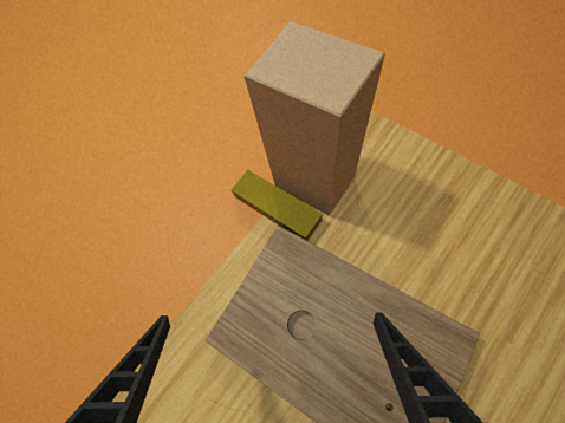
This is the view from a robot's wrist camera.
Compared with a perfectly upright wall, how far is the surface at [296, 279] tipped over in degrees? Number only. 90
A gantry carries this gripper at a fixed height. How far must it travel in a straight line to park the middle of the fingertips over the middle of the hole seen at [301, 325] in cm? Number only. 1.1
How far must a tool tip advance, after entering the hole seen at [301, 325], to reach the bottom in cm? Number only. 0.9
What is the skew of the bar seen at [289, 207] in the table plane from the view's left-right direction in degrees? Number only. 36
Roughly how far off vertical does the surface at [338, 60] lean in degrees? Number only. 90
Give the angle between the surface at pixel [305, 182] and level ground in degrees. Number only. 90
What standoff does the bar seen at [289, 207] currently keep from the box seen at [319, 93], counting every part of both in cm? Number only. 0.4
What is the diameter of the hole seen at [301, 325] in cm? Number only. 1.9
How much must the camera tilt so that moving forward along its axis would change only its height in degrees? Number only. 24
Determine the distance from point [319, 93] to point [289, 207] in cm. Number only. 10.6
